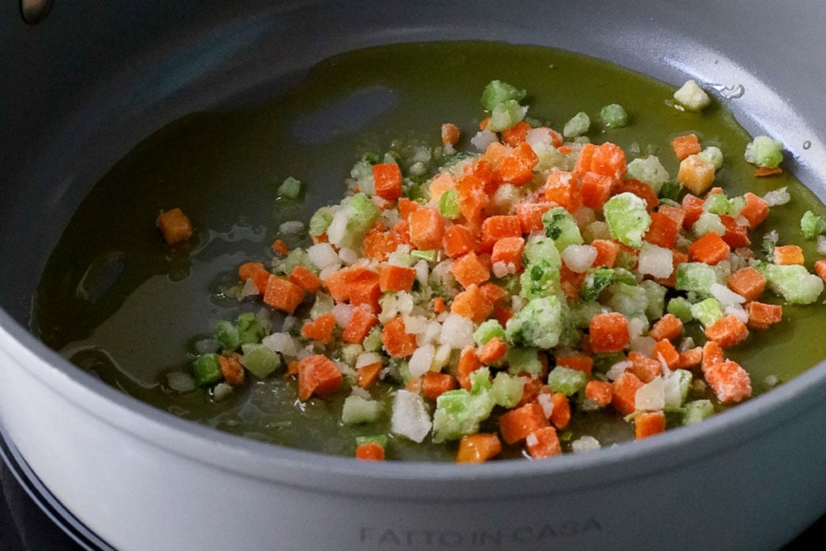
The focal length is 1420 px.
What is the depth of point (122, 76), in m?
0.446
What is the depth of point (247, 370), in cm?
36.4
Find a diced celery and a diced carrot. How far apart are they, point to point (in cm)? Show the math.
Diced celery: pixel (459, 414), depth ≈ 34.1 cm
Diced carrot: pixel (522, 422), depth ≈ 34.2 cm
Offset across the image ≈ 1.5 cm
Depth offset = 34.2 − 34.1 = 0.1 cm
Straight-line distance = √(offset across the image² + depth offset²) = √(1.5² + 0.1²) = 1.5 cm
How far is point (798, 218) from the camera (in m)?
0.404
